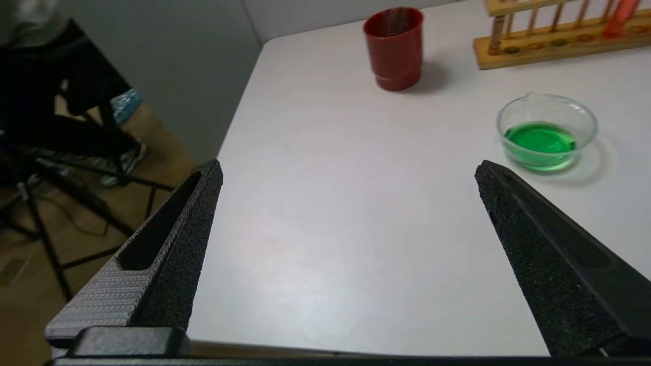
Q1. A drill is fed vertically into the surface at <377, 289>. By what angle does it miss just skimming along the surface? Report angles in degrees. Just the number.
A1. 90

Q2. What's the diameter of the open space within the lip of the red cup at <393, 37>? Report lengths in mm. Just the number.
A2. 75

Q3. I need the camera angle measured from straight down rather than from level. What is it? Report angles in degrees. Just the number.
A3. 40

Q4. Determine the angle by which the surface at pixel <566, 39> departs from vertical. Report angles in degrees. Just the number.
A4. 88

